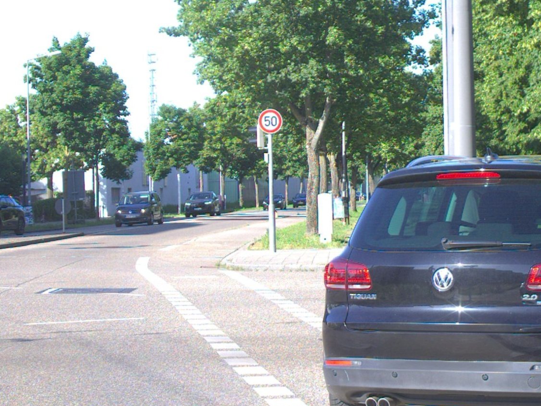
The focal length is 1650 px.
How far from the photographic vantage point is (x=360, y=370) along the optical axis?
848cm

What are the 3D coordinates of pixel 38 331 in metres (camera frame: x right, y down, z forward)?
(-2.40, 1.32, 17.03)

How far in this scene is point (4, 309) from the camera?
19664mm

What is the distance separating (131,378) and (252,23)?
36853 mm

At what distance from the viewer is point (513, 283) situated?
8217 millimetres

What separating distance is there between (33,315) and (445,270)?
11473 millimetres

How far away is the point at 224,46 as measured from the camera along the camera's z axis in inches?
1925

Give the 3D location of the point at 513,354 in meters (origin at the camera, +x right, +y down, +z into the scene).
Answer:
(1.20, 0.74, 8.12)

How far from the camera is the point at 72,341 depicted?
15.9m

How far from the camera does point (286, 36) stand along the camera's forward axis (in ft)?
163

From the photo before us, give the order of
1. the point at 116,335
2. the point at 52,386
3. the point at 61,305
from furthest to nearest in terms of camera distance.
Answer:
1. the point at 61,305
2. the point at 116,335
3. the point at 52,386

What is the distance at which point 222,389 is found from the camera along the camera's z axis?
1221cm

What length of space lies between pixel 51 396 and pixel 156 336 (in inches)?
176

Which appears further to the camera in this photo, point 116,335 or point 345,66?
point 345,66

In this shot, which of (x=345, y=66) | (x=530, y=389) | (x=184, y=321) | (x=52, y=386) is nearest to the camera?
(x=530, y=389)

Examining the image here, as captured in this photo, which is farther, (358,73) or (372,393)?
(358,73)

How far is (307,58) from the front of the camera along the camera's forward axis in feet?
165

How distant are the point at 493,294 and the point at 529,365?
39cm

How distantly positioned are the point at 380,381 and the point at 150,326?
30.7ft

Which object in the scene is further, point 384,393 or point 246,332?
point 246,332

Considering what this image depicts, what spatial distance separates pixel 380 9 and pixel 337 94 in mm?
5246

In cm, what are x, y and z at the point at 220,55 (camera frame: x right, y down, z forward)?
(-152, -443, 4970)

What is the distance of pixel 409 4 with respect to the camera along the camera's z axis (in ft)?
164
